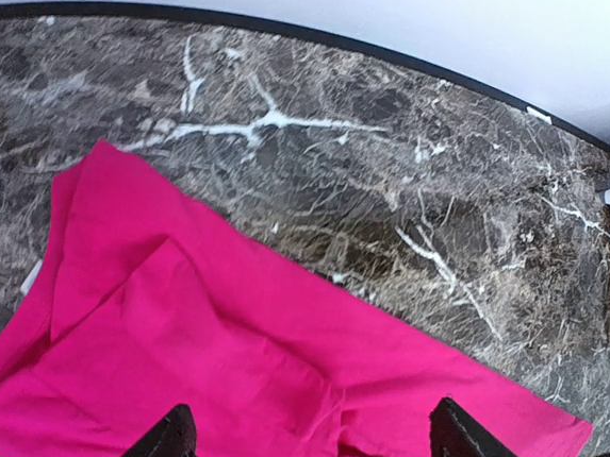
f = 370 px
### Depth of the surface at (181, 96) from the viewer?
249 millimetres

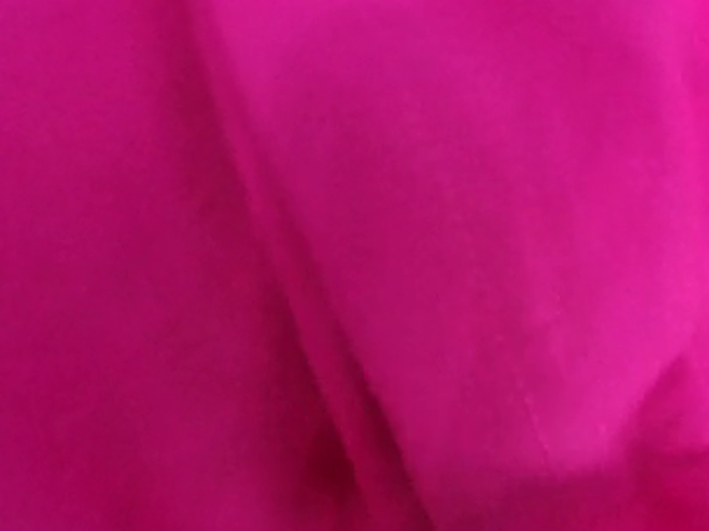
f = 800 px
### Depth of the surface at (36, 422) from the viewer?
89 millimetres

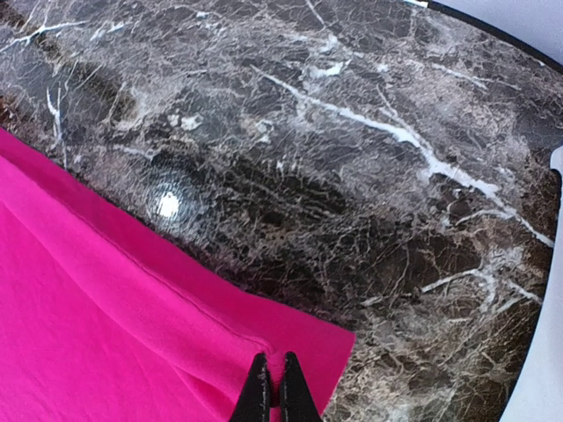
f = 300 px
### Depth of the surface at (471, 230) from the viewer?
168 millimetres

